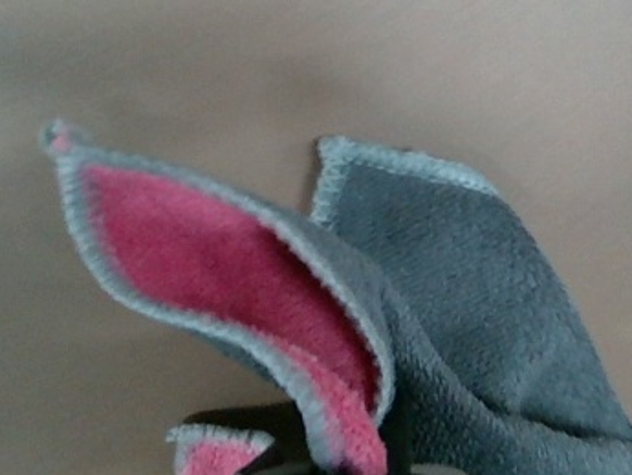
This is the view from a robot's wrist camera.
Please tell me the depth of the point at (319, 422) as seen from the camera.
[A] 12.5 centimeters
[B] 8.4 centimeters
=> [A] 12.5 centimeters
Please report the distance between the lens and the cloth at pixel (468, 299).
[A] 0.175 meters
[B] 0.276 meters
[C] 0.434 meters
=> [A] 0.175 meters
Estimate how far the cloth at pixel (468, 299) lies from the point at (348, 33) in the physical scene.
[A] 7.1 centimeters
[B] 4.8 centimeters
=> [A] 7.1 centimeters
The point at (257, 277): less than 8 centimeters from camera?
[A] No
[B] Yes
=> [A] No
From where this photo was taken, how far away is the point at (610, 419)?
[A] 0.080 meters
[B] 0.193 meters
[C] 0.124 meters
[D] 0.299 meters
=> [B] 0.193 meters
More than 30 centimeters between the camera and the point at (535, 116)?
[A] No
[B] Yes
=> [A] No
